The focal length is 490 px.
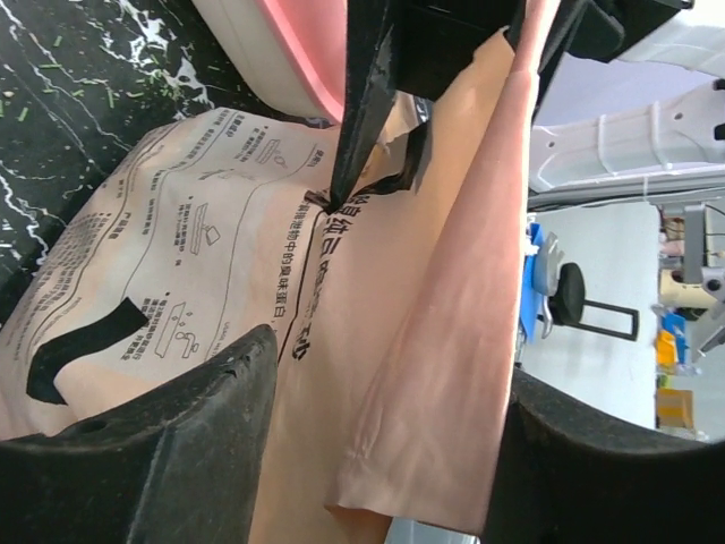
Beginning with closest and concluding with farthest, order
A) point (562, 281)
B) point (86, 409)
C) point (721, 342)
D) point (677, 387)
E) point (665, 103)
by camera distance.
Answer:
point (86, 409), point (665, 103), point (721, 342), point (562, 281), point (677, 387)

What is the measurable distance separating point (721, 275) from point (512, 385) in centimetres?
101.3

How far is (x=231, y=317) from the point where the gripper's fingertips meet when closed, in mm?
71

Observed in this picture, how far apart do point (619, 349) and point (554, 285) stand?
5.466 ft

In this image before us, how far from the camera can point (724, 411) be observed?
7.785 feet

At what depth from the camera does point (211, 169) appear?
9.76 inches

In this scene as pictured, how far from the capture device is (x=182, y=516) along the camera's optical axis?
7.5 centimetres

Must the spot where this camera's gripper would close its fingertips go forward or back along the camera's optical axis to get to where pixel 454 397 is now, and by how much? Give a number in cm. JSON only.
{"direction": "back", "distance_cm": 4.0}

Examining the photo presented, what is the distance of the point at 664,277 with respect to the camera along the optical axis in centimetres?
272.0

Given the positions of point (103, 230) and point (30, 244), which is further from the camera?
point (30, 244)

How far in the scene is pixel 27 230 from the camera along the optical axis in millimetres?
265

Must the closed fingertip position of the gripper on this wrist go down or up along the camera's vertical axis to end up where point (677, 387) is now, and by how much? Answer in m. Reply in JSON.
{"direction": "down", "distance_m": 0.583}

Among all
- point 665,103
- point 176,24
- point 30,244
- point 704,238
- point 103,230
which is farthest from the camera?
point 704,238

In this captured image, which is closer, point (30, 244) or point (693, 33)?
point (30, 244)

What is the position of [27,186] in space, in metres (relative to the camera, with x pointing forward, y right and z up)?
(0.265, -0.181, 0.046)

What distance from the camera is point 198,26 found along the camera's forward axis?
0.361 m

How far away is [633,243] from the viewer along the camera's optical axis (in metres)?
2.990

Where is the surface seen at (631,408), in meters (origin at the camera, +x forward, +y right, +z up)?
(2.302, 1.287, -0.653)

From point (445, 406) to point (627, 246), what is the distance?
10.873ft

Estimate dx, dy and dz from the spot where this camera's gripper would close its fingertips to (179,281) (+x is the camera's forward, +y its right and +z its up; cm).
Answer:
(6.1, -7.8, 1.5)

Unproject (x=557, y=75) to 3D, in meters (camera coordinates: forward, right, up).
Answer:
(0.781, 0.314, 0.315)

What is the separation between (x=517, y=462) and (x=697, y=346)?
0.917 metres

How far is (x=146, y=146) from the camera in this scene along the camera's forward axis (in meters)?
0.267

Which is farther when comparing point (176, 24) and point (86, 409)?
point (176, 24)

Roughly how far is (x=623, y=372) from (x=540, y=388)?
2.687 meters

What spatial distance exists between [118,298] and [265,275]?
6.6 centimetres

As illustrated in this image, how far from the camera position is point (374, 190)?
20.8 cm
